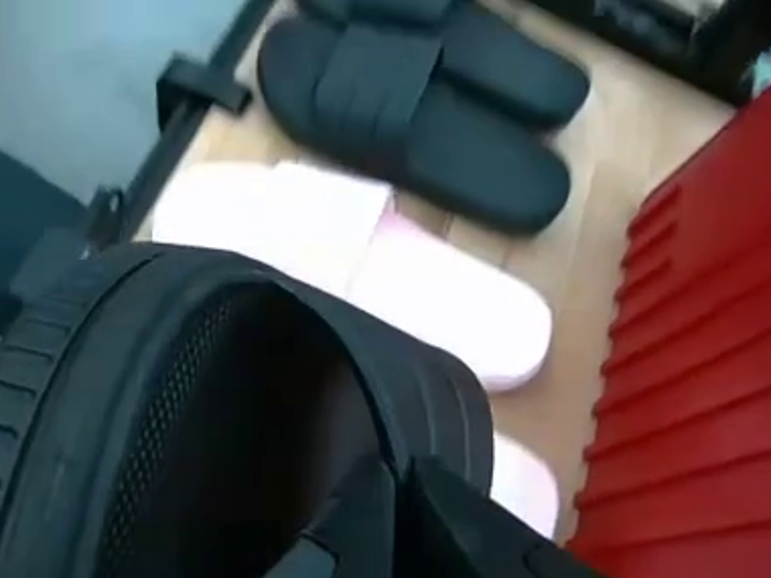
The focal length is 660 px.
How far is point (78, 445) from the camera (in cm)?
10.5
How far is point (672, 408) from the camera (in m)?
0.34
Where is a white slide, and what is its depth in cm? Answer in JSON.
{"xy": [293, 213], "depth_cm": 36.9}
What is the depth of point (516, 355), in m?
0.40
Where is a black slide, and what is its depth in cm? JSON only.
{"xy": [364, 108], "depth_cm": 41.2}
